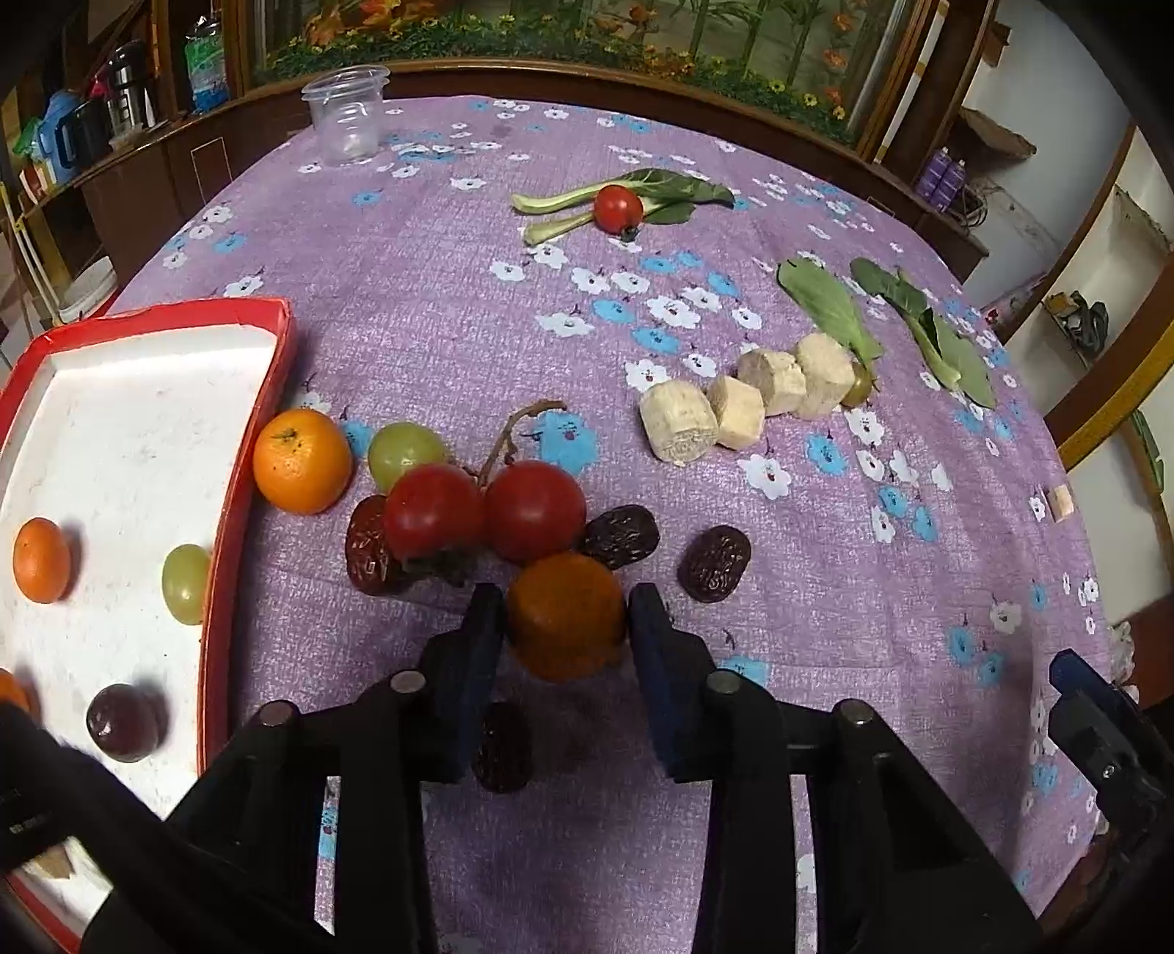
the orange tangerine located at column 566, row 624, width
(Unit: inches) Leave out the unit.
1.2
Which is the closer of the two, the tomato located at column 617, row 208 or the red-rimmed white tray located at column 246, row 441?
red-rimmed white tray
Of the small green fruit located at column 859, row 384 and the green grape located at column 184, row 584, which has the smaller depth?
green grape
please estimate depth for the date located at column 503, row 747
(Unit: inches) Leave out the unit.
4.2
